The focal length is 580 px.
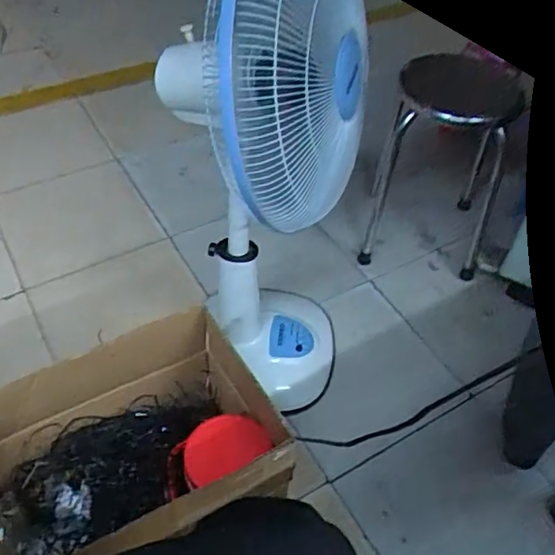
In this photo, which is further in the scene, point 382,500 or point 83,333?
point 83,333

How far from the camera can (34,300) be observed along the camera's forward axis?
1489 mm

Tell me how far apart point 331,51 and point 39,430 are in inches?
30.83

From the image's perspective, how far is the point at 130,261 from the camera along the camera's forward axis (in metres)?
1.591

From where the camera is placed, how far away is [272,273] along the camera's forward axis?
147.2 centimetres

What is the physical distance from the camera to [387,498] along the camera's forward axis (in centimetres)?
116.8

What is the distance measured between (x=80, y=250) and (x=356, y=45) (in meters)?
1.165

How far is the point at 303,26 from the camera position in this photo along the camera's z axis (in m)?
0.679

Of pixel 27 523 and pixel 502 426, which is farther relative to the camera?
pixel 502 426

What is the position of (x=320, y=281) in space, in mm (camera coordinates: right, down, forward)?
(113, 9, 1516)

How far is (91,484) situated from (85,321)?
54.5cm

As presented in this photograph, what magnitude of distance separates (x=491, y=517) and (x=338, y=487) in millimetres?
307

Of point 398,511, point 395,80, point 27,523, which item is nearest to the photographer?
point 27,523

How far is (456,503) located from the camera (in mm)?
1176

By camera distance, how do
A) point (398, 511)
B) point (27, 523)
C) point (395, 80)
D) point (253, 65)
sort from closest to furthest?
point (253, 65) → point (27, 523) → point (398, 511) → point (395, 80)

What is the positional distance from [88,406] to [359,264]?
83.1 cm

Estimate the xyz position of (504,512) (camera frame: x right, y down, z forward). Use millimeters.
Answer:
(454, 469, 1153)

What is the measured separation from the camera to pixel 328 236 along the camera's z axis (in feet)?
5.139

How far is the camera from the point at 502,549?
111.5 cm

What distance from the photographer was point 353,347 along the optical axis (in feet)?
4.628

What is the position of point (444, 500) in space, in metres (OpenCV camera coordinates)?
(0.341, 0.457, 1.182)

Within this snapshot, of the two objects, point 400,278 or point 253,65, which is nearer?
point 253,65

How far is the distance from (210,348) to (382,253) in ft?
2.341
